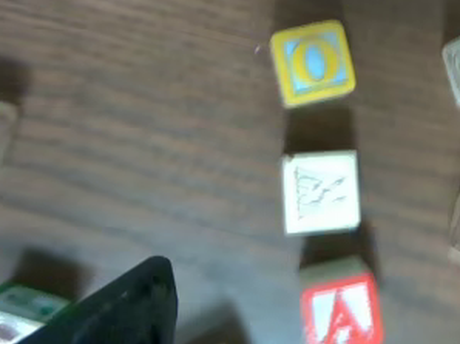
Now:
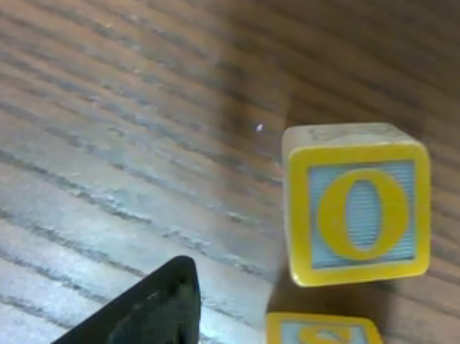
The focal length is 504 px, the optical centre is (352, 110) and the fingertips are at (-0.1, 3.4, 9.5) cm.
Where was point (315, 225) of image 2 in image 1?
[292, 70]
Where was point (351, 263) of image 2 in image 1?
[314, 86]
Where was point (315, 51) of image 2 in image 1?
[279, 2]
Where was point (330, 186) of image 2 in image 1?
[296, 49]
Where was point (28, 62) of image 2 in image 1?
[130, 36]
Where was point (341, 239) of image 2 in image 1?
[306, 74]
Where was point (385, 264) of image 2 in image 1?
[331, 85]
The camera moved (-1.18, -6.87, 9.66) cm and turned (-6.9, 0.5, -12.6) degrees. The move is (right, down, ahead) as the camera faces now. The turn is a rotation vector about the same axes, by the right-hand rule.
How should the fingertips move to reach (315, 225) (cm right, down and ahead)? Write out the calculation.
In image 1: (292, 70)
Lens distortion: small
Without the rotation = (292, 70) rotated by (6.9, -0.5, 12.6) degrees = (304, -5)
Parallax in y = -5 − 225 = -230 px
Pixels from centre = -5 − 110 = -115 px
Depth = (focal length × move down − pixels from centre × move ahead) / parallax = (504 × (-6.87) − (-115) × 9.66) / (-230) = (-3462.48 − (-1110.9)) / (-230) = -2351.58 / (-230) = 10.2 cm
Right of the camera = (x − centre x) × depth / focal length = (315 − 352) × 10.2 / 504 = -0.7 cm
Down from the camera = (y − centre y) × depth / focal length = (225 − 110) × 10.2 / 504 = 2.3 cm
Offset = (right, down, depth) − fingertips = (-0.7, 2.3, 10.2) − (-0.1, 3.4, 9.5) = (-0.6, -1.1, 0.7) cm
Is that point where the fingertips would close? maybe
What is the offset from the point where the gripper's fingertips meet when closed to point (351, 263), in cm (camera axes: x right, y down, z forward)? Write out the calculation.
In image 1: (314, 86)
Lens distortion: small
Without the rotation = (314, 86) rotated by (6.9, -0.5, 12.6) degrees = (322, 17)
Parallax in y = 17 − 263 = -246 px
Pixels from centre = 17 − 110 = -93 px
Depth = (focal length × move down − pixels from centre × move ahead) / parallax = (504 × (-6.87) − (-93) × 9.66) / (-246) = (-3462.48 − (-898.38)) / (-246) = -2564.1 / (-246) = 10.4 cm
Right of the camera = (x − centre x) × depth / focal length = (351 − 352) × 10.4 / 504 = 0.0 cm
Down from the camera = (y − centre y) × depth / focal length = (263 − 110) × 10.4 / 504 = 3.2 cm
Offset = (right, down, depth) − fingertips = (0.0, 3.2, 10.4) − (-0.1, 3.4, 9.5) = (0.1, -0.2, 0.9) cm
Is that point where the fingertips would close? maybe
